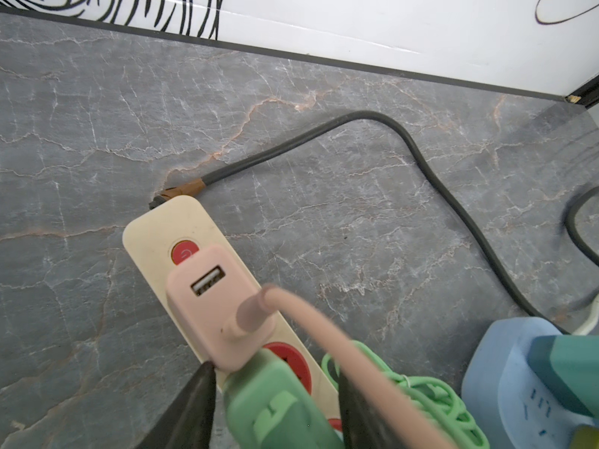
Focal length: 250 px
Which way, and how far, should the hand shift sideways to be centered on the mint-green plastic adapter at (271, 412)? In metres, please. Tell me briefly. Best guess: 0.002 m left.
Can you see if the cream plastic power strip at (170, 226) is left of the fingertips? Yes.
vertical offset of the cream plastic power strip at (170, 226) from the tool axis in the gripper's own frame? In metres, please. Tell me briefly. Should be 0.027 m up.
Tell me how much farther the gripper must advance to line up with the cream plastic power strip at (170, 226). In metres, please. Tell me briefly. Roughly 0.059 m ahead of the tips.
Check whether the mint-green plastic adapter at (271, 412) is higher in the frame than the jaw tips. No.
